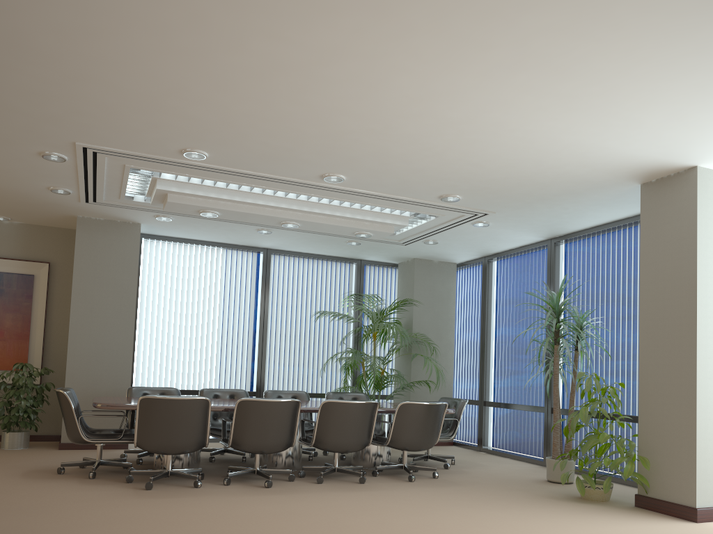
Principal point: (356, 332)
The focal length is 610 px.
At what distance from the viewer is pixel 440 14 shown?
3248 mm

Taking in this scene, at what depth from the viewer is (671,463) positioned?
211 inches

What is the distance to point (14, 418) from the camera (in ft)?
25.0

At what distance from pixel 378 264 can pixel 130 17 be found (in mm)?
7265

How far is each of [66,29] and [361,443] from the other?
172 inches

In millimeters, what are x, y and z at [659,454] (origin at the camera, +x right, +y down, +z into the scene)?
(2707, 1092, 5482)

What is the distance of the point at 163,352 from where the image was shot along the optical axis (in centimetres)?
912

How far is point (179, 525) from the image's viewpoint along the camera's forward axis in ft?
14.3

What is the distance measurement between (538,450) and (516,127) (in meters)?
5.11

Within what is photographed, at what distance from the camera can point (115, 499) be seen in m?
5.10

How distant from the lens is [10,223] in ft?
28.1

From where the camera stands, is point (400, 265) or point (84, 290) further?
point (400, 265)

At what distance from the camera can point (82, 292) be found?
802 cm

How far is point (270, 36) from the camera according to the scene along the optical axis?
3531 mm

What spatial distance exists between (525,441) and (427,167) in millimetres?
4670

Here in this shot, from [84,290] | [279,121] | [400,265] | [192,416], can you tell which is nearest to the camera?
[279,121]

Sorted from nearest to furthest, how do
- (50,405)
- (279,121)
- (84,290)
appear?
(279,121)
(84,290)
(50,405)

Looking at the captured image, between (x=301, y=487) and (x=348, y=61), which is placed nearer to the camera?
(x=348, y=61)

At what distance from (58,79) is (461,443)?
774cm

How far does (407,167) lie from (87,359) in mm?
4992

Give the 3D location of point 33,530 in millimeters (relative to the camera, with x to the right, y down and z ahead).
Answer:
(-2150, 1317, 4081)

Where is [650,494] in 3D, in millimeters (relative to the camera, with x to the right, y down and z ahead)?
(2656, 1469, 5543)

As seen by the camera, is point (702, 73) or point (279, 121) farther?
point (279, 121)
